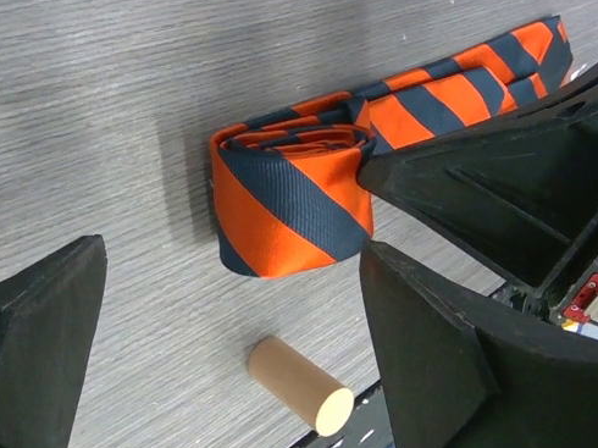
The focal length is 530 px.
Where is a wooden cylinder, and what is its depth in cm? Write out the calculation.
Location: (302, 385)
Edges: (254, 345), (345, 421)
Size in pixels = √((345 - 254)² + (421 - 345)²) = 119 px
Physical size ≈ 5.6 cm
Depth = focal length × physical size / size in pixels = 530 × 5.6 / 119 = 24.9 cm
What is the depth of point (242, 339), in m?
0.26
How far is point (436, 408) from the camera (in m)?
0.09
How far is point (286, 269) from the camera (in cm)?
20.4
